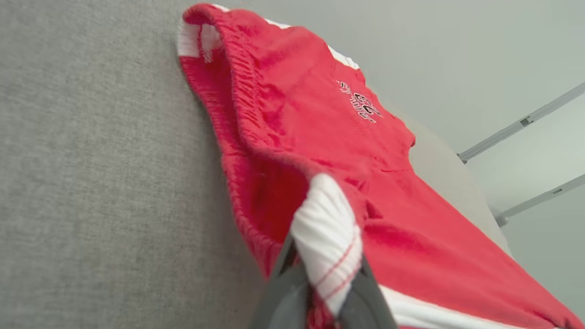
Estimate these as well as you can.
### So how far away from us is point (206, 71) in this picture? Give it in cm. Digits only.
21.1

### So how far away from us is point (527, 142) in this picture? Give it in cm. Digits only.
116.0

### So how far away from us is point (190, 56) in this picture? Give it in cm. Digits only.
21.3

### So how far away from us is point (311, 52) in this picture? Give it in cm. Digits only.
25.7

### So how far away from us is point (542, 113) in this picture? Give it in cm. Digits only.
105.4

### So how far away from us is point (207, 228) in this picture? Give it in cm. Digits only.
16.5

